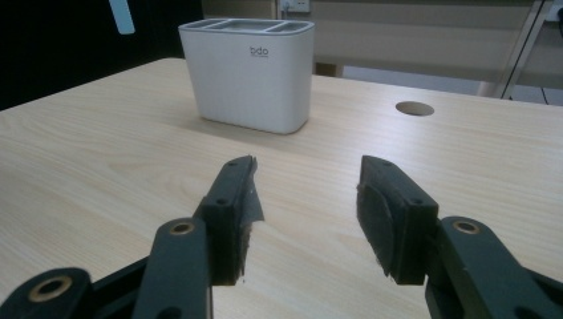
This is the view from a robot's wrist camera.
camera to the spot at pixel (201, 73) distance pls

approx. 33.8 cm

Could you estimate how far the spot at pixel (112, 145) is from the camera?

approx. 33.1 cm

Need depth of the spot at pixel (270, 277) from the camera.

approx. 18.5 cm

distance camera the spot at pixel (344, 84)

approx. 47.5 cm

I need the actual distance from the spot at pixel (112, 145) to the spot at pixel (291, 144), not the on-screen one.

approx. 20.6 cm

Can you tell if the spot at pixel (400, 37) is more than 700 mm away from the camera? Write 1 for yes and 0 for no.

1

